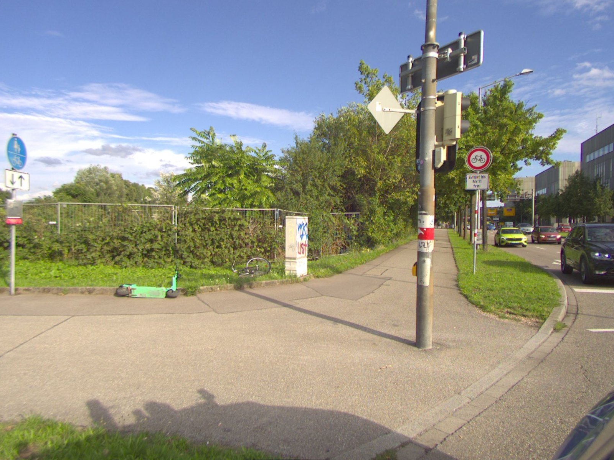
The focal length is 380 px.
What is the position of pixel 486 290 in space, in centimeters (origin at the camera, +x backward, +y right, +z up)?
(-846, 389, -126)

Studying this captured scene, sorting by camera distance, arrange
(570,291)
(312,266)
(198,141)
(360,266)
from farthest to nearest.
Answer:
(198,141), (360,266), (312,266), (570,291)

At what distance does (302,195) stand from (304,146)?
1869 mm

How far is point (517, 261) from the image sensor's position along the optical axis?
1456 cm

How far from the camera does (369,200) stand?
718 inches

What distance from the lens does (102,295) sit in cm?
695

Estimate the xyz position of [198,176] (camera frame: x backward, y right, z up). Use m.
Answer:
(-13.13, -3.79, 1.81)

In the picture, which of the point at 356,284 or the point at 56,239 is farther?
the point at 56,239

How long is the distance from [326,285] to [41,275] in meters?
6.65

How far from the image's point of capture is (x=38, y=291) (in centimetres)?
690

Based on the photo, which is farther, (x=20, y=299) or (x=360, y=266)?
(x=360, y=266)

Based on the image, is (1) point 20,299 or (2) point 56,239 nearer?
(1) point 20,299

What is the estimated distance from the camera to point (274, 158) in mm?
14747

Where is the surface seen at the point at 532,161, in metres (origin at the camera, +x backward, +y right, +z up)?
(-19.34, 11.20, 3.30)

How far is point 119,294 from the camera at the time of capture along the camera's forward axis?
23.3ft

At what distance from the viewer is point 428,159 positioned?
1797cm

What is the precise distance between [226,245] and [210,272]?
291cm

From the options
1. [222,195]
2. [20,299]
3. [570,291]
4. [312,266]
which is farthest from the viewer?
[222,195]

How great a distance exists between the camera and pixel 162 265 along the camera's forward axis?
36.6 ft

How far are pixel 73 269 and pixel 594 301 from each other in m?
12.3

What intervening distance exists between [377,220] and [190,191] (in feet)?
27.7

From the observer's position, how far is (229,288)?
786cm

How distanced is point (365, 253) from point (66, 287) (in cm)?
1102
